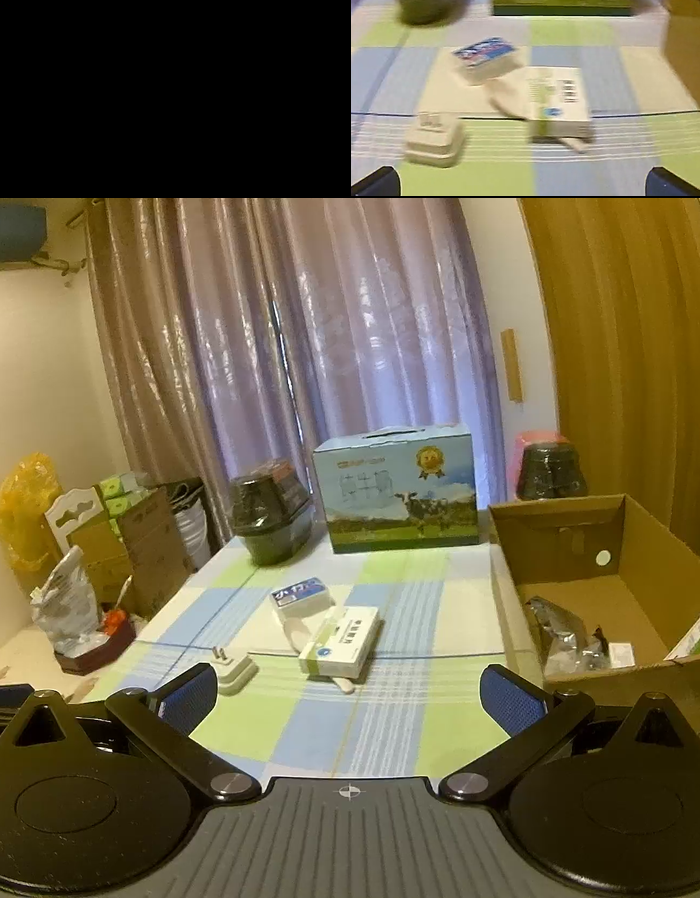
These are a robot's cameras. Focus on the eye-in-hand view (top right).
> I need the width of the small white charger at (433, 144). No need to be exact. Use a full sentence.
The width across the small white charger at (433, 144) works out to 7 cm.
> ok so the blue-topped packet at (484, 56) and the small white charger at (433, 144), which one is further away from the camera in this shot
Use a full sentence.
Between the blue-topped packet at (484, 56) and the small white charger at (433, 144), the one lying at greater depth is the blue-topped packet.
